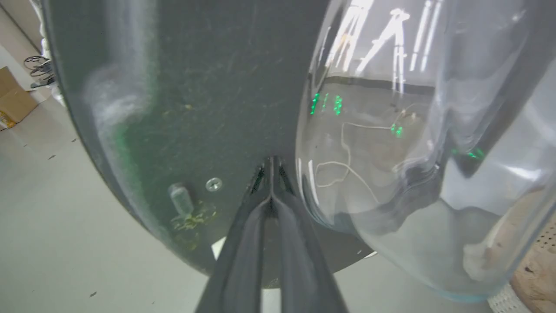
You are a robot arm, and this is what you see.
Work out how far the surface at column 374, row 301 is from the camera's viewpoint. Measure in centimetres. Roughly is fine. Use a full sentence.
Relative to the camera, the surface at column 374, row 301 sits at a depth of 46 cm.
